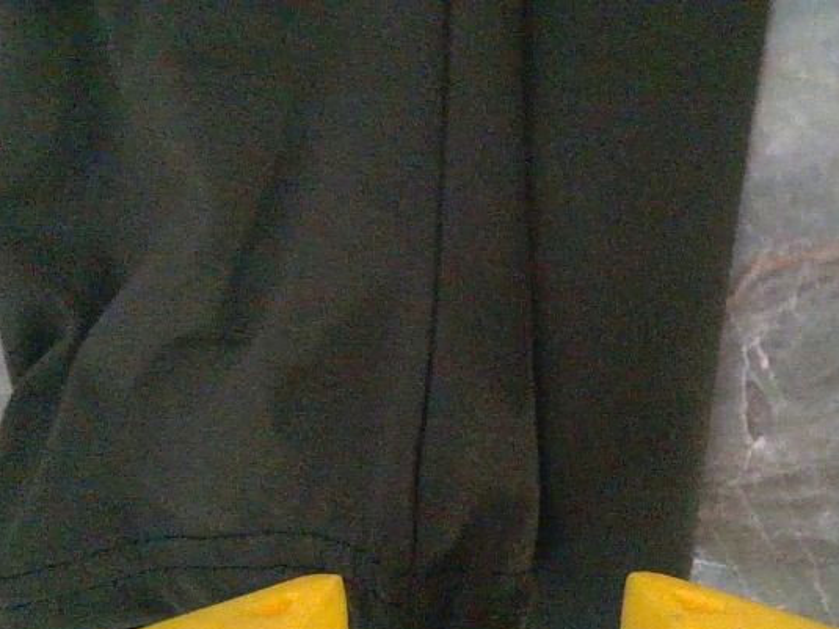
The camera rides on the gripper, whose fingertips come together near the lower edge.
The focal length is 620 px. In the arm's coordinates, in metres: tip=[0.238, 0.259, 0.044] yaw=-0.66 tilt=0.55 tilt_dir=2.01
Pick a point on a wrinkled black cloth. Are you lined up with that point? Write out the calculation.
Wrinkled black cloth: pixel (358, 278)
Where the gripper would land: (533, 549)
Offset right in the picture ~ -0.035 m
Offset up in the picture ~ 0.047 m
Picture right, in the arm's axes = (cos(yaw), sin(yaw)) = (cos(-0.66), sin(-0.66)) = (0.790, -0.613)
Picture up, in the arm's axes = (-sin(yaw), cos(yaw)) = (0.613, 0.790)
Move = offset right * picture right + offset up * picture up = -0.035 * (0.790, -0.613) + 0.047 * (0.613, 0.790) = (0.001, 0.059) m
Goal = tip + move = (0.238, 0.259) + (0.001, 0.059) = (0.239, 0.318) m
Distance to move = sqrt(0.001**2 + 0.059**2) = 0.059 m
Lined up (within 0.02 m)? 0.059 >= 0.02, so no
